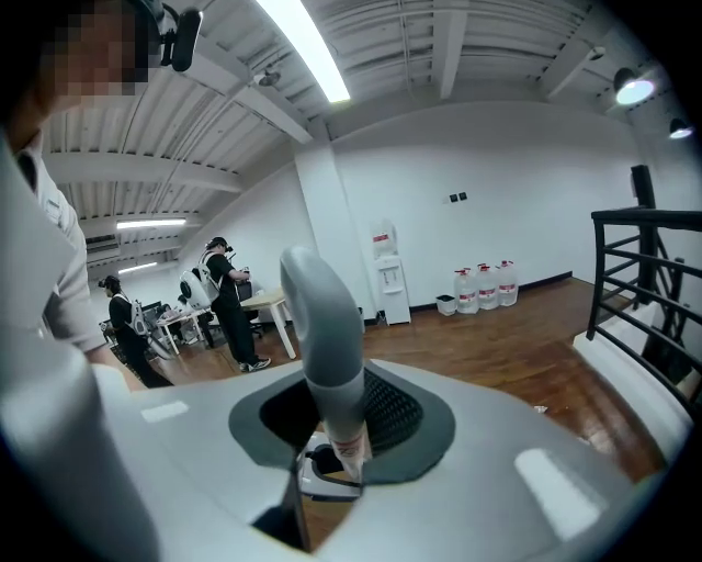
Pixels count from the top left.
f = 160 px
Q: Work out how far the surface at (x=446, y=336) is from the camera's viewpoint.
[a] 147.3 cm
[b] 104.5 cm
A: a
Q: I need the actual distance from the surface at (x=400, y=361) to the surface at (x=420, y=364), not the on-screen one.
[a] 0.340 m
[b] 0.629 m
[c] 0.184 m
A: c
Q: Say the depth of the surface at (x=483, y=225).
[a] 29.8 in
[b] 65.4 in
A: b
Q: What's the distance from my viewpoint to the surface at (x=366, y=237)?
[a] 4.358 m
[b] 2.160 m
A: b
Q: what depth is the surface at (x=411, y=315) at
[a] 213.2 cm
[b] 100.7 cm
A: a
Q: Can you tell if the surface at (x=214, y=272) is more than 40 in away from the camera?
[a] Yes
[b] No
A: a
